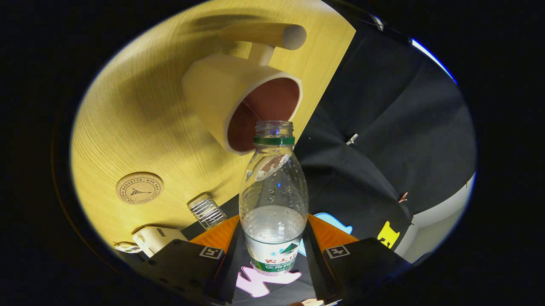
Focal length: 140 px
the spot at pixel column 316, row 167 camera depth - 31 in
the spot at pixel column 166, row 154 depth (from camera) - 9 in
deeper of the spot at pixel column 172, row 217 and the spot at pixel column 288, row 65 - the spot at pixel column 172, row 217
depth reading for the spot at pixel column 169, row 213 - 14 in
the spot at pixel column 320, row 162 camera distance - 32 in
